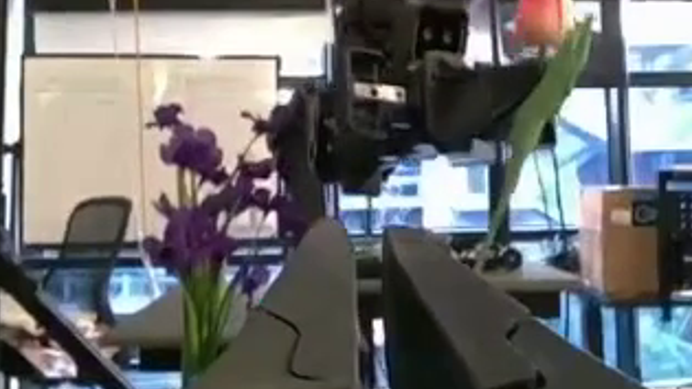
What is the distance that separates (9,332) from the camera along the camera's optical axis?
248.1 centimetres

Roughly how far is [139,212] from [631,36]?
257.6 centimetres

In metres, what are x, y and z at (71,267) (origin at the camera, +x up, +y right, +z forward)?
(-0.323, -1.239, 3.217)

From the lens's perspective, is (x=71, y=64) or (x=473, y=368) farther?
(x=71, y=64)

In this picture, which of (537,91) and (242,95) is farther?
(242,95)

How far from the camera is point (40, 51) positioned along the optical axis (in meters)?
3.45

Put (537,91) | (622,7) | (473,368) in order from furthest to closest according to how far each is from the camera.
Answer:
1. (622,7)
2. (537,91)
3. (473,368)

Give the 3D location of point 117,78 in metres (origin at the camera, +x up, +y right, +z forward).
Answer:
(0.542, -1.060, 3.249)

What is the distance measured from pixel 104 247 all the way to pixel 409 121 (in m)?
2.98

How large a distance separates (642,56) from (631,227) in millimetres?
1403

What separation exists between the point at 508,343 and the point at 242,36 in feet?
11.68

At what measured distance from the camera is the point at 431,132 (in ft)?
1.49

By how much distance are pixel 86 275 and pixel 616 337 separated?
2629 millimetres

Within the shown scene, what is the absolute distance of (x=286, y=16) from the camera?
3.50 meters

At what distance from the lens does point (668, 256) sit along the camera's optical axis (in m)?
2.51

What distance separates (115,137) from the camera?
325.4 centimetres

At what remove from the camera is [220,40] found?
3497mm

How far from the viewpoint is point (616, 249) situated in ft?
8.55

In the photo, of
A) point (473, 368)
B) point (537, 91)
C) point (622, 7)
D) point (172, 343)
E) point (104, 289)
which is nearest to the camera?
point (473, 368)

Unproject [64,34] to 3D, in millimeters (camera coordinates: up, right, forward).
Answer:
(798, -1399, 3453)

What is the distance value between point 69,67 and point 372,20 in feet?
10.00

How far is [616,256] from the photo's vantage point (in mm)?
2611

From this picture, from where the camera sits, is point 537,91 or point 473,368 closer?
point 473,368
